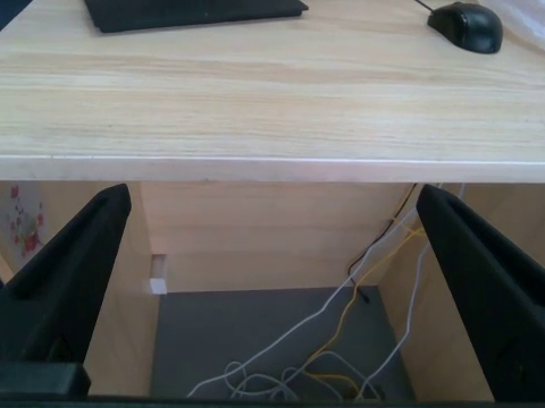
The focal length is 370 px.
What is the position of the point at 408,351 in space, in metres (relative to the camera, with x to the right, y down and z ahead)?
(0.394, 0.436, 1.105)

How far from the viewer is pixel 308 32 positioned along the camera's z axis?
38.5cm

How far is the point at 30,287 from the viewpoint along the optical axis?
8.0 centimetres

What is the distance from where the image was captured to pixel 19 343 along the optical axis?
0.066 m

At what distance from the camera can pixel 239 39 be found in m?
0.355

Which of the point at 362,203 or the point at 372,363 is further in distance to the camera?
the point at 372,363

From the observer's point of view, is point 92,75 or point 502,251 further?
point 92,75

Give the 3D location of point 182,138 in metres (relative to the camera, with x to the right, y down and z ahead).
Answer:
(-0.057, -0.041, 0.230)

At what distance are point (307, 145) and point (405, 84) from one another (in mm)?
140

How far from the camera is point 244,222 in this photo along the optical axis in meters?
0.973

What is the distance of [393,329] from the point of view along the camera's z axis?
1183 mm

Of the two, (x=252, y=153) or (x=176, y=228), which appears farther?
(x=176, y=228)

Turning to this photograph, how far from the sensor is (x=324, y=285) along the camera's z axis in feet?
4.077

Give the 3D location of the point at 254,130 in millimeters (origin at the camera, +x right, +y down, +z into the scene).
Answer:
(-13, -48, 246)

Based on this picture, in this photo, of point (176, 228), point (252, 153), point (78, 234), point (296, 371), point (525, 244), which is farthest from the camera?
point (296, 371)

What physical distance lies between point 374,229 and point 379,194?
13.9cm

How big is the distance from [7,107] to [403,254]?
1063mm

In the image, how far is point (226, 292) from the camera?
118.2 cm

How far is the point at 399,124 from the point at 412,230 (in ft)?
2.783

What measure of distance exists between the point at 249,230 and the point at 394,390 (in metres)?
0.626

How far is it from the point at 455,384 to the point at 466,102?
33.19 inches

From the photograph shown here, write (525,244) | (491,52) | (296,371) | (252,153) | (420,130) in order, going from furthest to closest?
(296,371) > (525,244) > (491,52) > (420,130) > (252,153)

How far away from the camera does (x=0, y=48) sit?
29.4 centimetres
